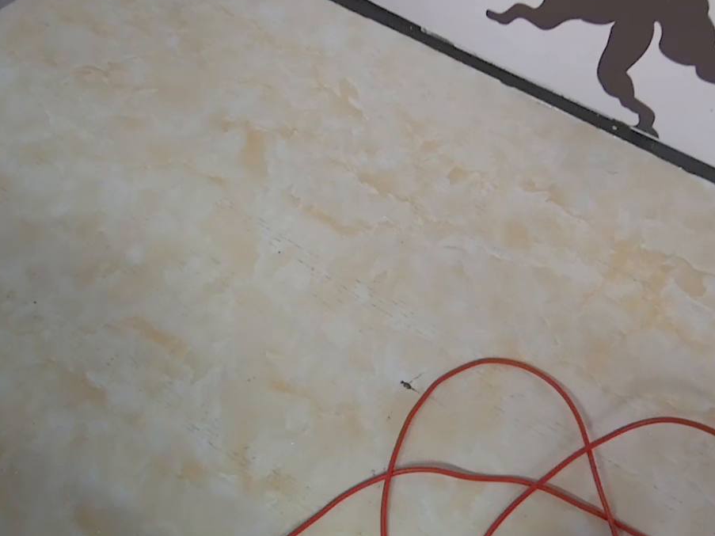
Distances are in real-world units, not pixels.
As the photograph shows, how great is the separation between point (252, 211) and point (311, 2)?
0.835 feet

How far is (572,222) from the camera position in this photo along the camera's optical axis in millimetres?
420

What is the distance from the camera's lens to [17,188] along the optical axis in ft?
1.55

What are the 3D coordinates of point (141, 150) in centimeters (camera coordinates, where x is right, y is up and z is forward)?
(-17.7, 9.1, 48.8)

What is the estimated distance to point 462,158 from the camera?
0.46 metres

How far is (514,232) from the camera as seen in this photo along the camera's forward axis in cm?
41.9

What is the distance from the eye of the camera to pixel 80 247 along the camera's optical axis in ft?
1.44

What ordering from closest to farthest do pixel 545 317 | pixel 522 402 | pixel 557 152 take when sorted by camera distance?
pixel 522 402
pixel 545 317
pixel 557 152

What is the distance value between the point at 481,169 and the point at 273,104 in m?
0.20

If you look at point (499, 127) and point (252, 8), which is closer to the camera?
point (499, 127)

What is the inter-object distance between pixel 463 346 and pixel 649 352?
135mm

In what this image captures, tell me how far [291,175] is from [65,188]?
179mm

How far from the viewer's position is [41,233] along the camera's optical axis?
1.468 ft

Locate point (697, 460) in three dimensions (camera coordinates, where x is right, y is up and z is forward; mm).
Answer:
(225, -118, 317)

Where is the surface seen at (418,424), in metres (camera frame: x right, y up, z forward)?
(0.042, -0.098, 0.346)

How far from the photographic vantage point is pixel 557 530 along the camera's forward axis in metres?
0.30

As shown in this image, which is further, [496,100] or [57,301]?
[496,100]

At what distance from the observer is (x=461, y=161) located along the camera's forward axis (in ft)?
1.51

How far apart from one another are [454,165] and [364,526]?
0.925 feet

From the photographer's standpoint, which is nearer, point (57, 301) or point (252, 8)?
point (57, 301)

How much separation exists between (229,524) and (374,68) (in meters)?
0.39

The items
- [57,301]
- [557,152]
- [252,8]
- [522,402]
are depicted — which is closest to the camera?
[522,402]

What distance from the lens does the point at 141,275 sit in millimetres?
422
